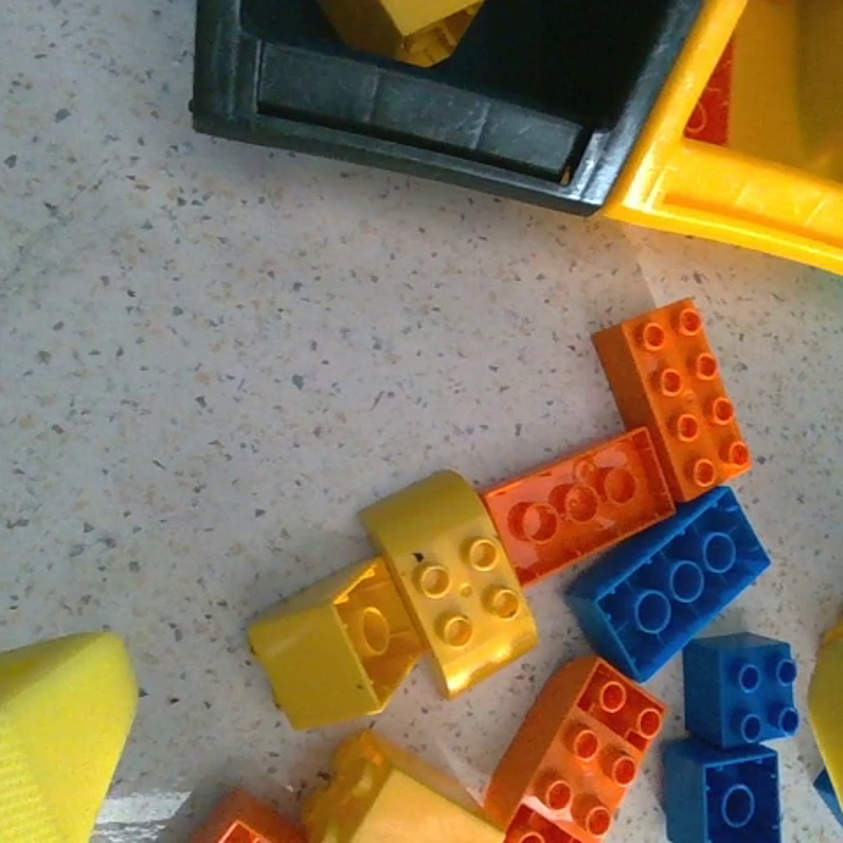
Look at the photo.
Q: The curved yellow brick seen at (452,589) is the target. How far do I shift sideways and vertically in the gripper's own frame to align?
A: Left 0.2 in, down 2.3 in.
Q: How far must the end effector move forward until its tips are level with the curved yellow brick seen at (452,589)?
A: Approximately 3.3 in.
